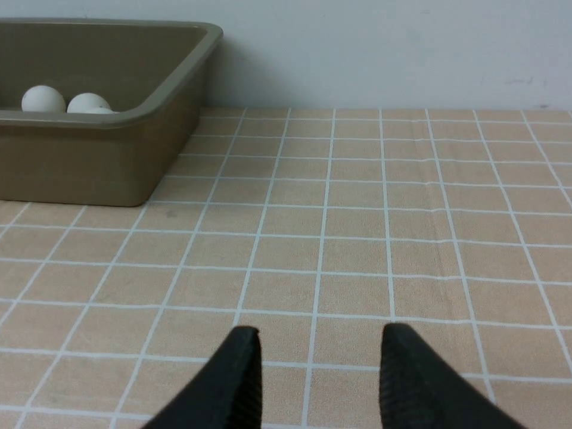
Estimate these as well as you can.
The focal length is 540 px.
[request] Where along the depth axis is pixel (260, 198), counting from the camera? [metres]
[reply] 0.447 metres.
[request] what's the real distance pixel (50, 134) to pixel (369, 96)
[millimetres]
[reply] 331 millimetres.
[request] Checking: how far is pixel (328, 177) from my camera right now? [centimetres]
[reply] 47.3 centimetres.
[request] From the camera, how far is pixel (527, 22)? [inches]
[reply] 20.5 inches.
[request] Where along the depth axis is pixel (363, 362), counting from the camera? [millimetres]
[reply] 306 millimetres.
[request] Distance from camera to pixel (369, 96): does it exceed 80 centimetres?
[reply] Nope.
